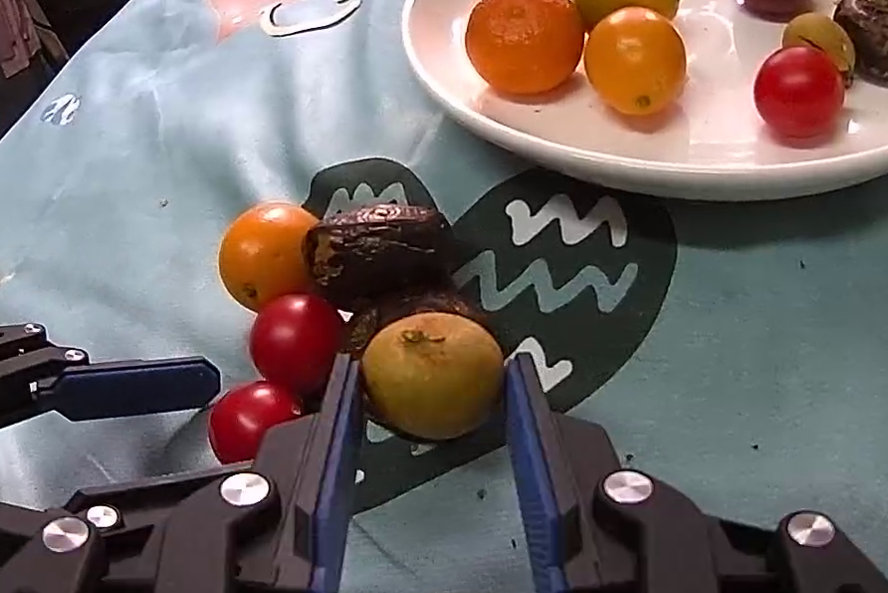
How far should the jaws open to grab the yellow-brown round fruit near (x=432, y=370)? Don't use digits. Three centimetres.
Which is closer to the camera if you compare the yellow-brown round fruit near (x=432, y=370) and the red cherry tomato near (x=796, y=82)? The yellow-brown round fruit.
